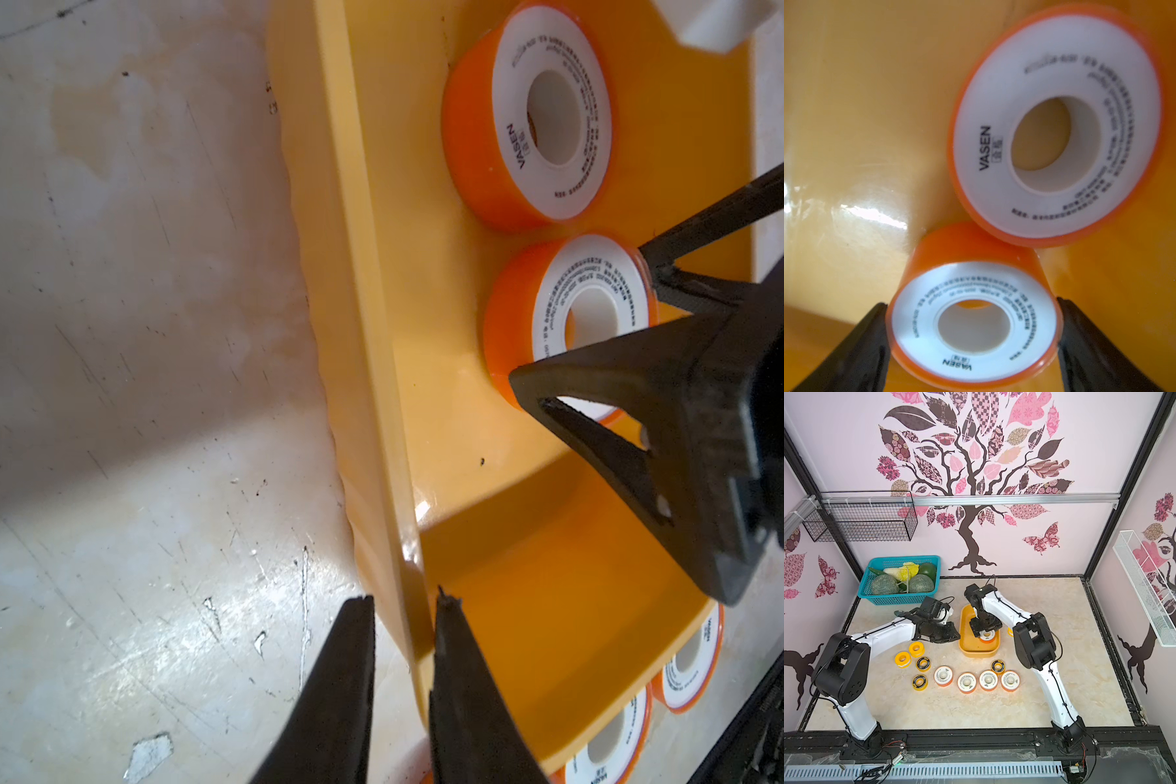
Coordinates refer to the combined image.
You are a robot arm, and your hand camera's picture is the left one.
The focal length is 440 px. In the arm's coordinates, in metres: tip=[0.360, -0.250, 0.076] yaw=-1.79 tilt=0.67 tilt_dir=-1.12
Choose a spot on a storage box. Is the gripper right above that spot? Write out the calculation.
Storage box: pixel (372, 339)
Where the gripper would land: (393, 626)
Gap right in the picture: about -0.008 m
Gap up in the picture: about 0.058 m
Picture right, in the arm's axes = (cos(yaw), sin(yaw)) = (cos(-1.79), sin(-1.79)) = (-0.217, -0.976)
Picture up, in the arm's axes = (-sin(yaw), cos(yaw)) = (0.976, -0.217)
Move = gap right * picture right + gap up * picture up = -0.008 * (-0.217, -0.976) + 0.058 * (0.976, -0.217) = (0.058, -0.005) m
New position = tip + move = (0.360, -0.250) + (0.058, -0.005) = (0.418, -0.255) m
Distance to move = sqrt(0.058^2 + (-0.005)^2) = 0.058 m
Lined up (within 0.02 m)? 0.058 >= 0.02, so no
